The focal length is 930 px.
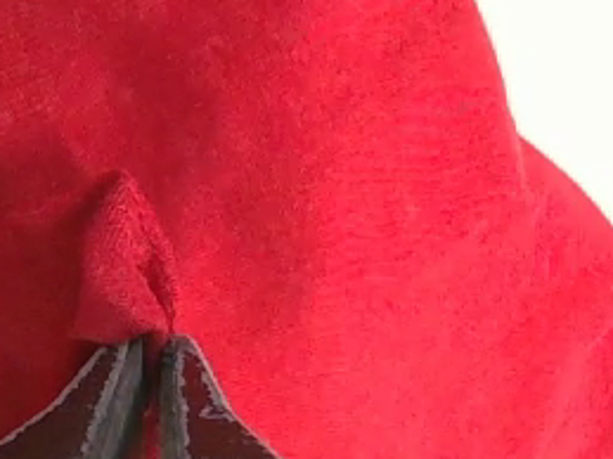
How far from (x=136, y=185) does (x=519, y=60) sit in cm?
11.8

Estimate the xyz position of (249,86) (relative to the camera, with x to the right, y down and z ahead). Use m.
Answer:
(-0.011, -0.028, 0.181)

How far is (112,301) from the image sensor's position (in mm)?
167

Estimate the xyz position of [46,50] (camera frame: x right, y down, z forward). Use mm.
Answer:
(-47, -32, 163)

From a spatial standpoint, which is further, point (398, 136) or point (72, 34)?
point (398, 136)

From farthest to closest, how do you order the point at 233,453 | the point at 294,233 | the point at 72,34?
the point at 294,233 → the point at 72,34 → the point at 233,453

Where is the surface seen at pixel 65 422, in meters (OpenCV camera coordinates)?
(-0.027, 0.021, 0.100)

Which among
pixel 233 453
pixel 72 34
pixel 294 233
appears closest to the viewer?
pixel 233 453

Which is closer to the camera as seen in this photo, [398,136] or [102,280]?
[102,280]

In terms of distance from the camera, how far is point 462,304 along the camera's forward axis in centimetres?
25.1

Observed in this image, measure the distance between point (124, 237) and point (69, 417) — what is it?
0.077 meters

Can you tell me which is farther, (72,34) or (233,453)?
(72,34)

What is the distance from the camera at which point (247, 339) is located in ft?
0.684

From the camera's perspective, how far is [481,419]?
286mm

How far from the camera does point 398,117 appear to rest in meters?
0.202

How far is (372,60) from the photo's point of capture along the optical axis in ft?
0.632

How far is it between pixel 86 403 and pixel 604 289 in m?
0.210

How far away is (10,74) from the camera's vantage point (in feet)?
0.527

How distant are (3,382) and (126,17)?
0.075 m

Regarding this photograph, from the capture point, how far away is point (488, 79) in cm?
21.4

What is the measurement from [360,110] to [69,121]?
6.1 cm

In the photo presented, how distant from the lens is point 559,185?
0.258 metres

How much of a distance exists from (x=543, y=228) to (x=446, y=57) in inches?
2.80
